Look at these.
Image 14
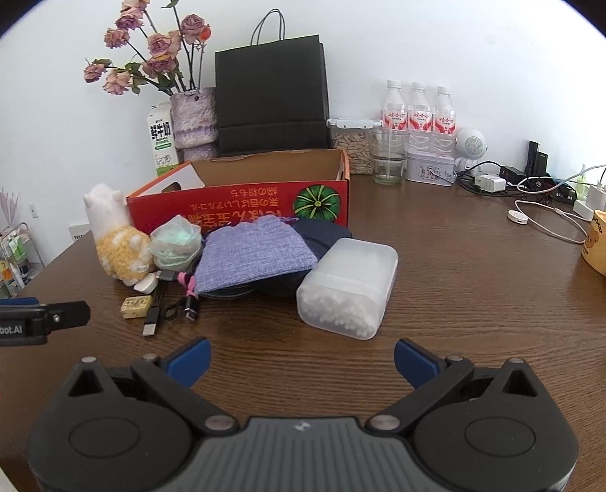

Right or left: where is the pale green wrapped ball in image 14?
left
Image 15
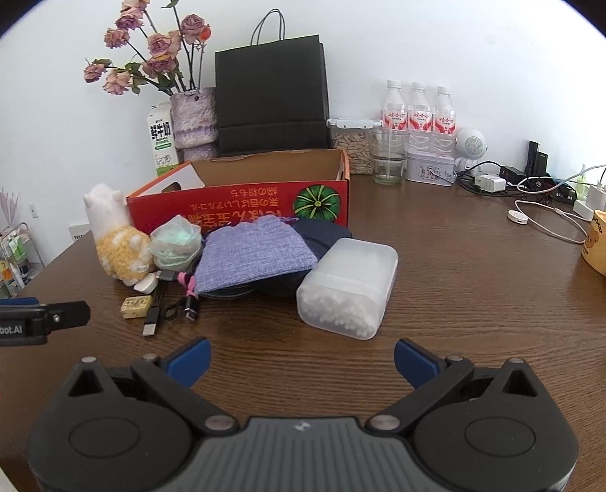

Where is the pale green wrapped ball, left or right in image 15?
left
